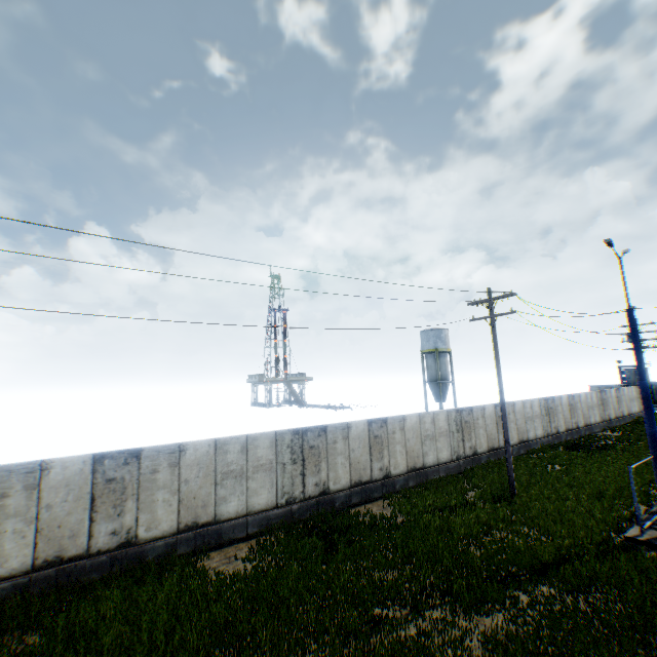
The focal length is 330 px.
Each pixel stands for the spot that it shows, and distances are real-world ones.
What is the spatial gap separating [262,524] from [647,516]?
14.6m

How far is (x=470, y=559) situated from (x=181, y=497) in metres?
9.52

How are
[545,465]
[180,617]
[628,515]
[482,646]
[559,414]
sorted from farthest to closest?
1. [559,414]
2. [545,465]
3. [628,515]
4. [180,617]
5. [482,646]

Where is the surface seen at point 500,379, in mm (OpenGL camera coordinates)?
(8044, -2377, -15367)

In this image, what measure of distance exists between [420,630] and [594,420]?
106 ft

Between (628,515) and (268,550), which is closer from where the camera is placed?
(268,550)

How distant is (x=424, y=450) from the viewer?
1800 centimetres

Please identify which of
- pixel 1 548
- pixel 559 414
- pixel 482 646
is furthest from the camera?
pixel 559 414

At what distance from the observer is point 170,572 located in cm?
955

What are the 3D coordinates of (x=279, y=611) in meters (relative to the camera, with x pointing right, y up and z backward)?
(-1.17, -6.78, -7.88)

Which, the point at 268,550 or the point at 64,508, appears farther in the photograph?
the point at 268,550

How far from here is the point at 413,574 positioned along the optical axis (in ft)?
31.0

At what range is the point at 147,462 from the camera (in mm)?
10969

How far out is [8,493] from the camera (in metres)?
9.10

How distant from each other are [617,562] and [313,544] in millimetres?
9196

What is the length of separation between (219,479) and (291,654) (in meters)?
6.16

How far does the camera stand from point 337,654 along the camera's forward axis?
6844 mm

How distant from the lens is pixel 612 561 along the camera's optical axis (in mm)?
9453

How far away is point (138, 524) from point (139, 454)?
2.16 m

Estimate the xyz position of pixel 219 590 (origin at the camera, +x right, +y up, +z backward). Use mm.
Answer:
(-2917, -6999, -8766)

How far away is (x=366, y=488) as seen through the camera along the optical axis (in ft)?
50.9

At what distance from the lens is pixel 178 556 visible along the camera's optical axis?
1045cm

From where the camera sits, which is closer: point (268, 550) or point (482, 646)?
point (482, 646)
